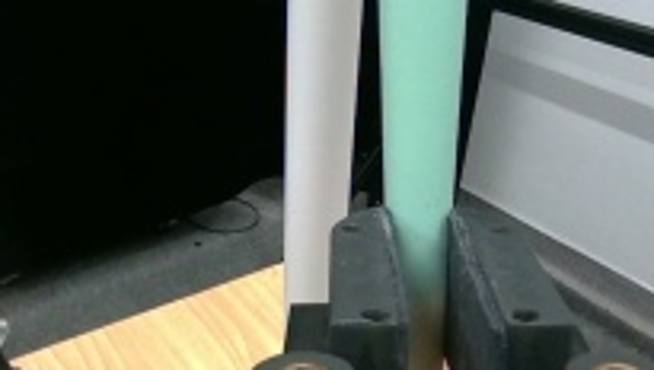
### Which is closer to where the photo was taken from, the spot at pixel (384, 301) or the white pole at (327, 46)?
The spot at pixel (384, 301).

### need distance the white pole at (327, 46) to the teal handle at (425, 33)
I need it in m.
0.092 meters.

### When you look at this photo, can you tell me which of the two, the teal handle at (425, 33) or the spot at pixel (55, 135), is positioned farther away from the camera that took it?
The spot at pixel (55, 135).

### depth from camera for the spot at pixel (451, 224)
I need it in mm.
98 millimeters.

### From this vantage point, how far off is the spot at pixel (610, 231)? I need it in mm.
1683 millimeters.

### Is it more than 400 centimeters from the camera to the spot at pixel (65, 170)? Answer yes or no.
No.

